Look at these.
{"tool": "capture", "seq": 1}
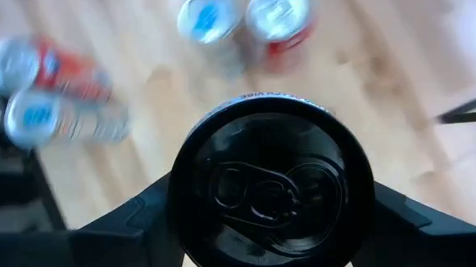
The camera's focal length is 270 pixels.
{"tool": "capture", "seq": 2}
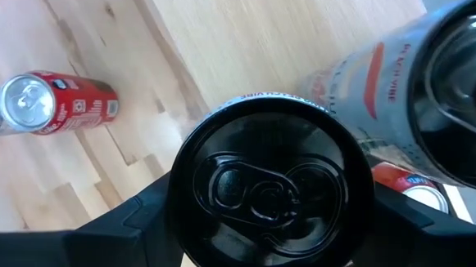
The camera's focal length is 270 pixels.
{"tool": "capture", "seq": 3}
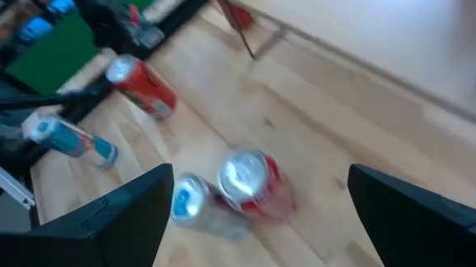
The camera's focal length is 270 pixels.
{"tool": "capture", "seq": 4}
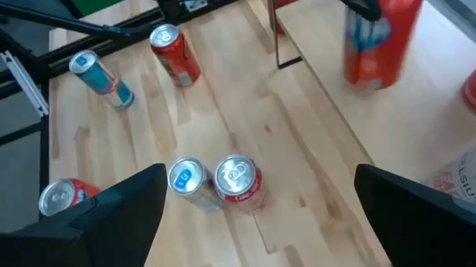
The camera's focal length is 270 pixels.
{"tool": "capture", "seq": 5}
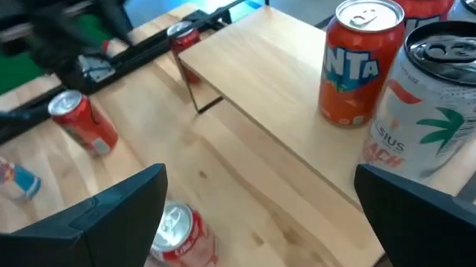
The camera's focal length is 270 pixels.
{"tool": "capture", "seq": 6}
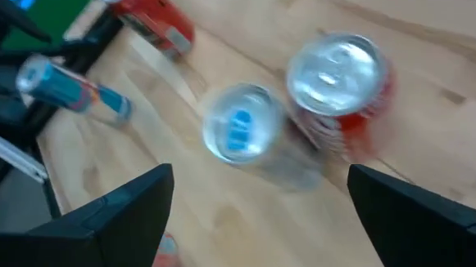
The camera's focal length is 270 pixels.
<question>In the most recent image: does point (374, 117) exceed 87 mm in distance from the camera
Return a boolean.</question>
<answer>True</answer>
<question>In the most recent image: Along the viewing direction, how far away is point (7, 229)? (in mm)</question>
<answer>491 mm.</answer>
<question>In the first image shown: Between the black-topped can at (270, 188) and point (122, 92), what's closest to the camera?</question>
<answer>The black-topped can at (270, 188).</answer>
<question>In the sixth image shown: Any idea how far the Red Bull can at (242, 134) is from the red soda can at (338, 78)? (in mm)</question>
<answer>65 mm.</answer>
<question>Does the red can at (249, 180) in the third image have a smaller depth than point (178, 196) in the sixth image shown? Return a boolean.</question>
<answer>True</answer>
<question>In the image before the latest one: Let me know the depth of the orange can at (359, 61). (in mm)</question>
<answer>230 mm.</answer>
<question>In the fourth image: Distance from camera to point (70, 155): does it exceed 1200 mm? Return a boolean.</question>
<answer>False</answer>
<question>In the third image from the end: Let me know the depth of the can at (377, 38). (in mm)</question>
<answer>241 mm.</answer>
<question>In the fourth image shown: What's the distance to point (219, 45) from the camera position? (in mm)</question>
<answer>615 mm.</answer>
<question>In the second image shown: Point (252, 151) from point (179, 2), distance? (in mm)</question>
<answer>194 mm.</answer>
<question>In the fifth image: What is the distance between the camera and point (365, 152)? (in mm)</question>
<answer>223 mm.</answer>
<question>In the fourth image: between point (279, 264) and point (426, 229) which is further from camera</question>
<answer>Point (279, 264).</answer>
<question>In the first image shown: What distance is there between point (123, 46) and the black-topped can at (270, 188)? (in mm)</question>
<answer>383 mm.</answer>
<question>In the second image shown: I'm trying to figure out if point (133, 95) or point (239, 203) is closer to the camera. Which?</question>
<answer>Point (239, 203).</answer>
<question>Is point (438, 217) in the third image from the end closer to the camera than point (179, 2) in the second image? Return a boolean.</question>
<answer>True</answer>
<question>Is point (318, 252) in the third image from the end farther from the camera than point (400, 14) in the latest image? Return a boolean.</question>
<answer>True</answer>
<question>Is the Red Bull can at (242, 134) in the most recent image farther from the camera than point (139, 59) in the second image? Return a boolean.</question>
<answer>False</answer>
